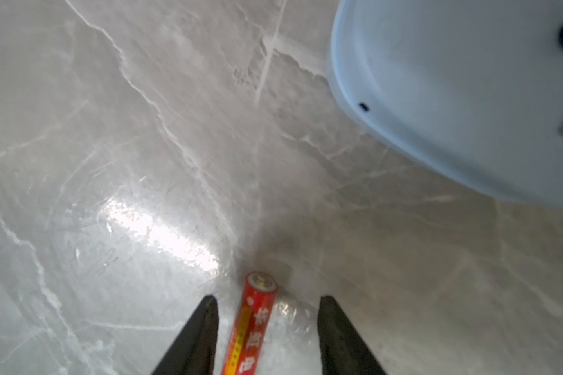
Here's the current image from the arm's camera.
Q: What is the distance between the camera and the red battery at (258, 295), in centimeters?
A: Approx. 10.0 cm
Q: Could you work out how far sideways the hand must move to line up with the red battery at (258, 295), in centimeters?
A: 0.3 cm to the left
